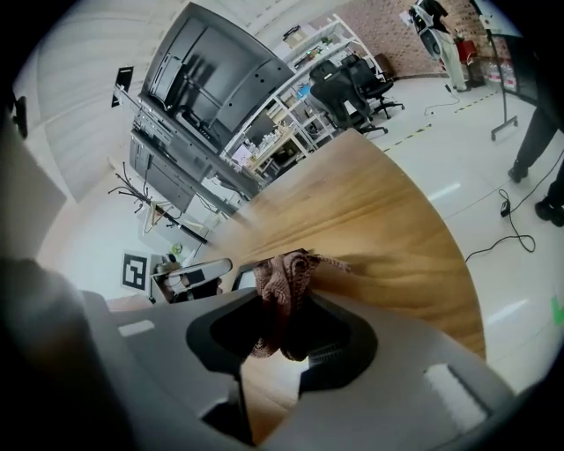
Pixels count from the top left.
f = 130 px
[INFO] the reddish-brown cloth near column 284, row 296 depth estimate (millimeters): 88
[INFO] camera depth of the surface at column 356, row 154 (millimeters): 221
[INFO] true distance the surface at column 233, row 110 to the reddish-brown cloth near column 284, row 296 (millimeters): 642
[INFO] the surface at column 260, row 151 z-depth (millimeters): 2308
